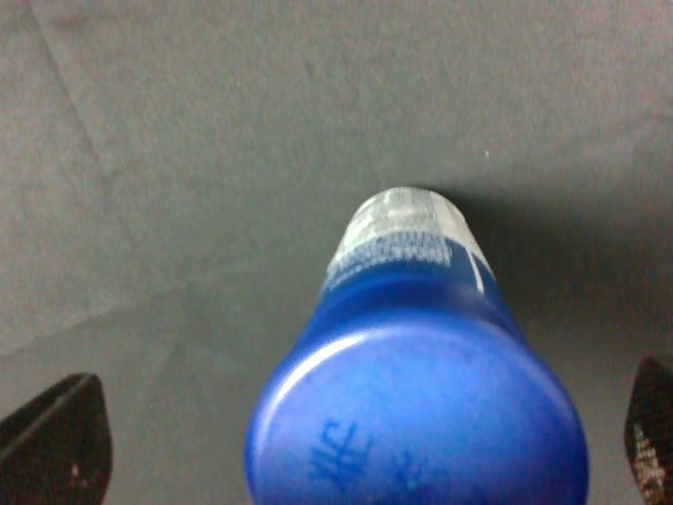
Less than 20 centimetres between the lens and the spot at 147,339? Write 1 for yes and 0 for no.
0
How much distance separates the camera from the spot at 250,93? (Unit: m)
Roughly 0.256 metres from the viewpoint.
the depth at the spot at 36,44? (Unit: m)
Looks like 0.260 metres.
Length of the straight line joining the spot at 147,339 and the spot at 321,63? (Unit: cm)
roughly 13.8 centimetres
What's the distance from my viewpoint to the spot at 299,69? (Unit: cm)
Its depth is about 25.3 centimetres.
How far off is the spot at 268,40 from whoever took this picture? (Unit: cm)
The camera is 25.1 centimetres from the spot at 268,40.
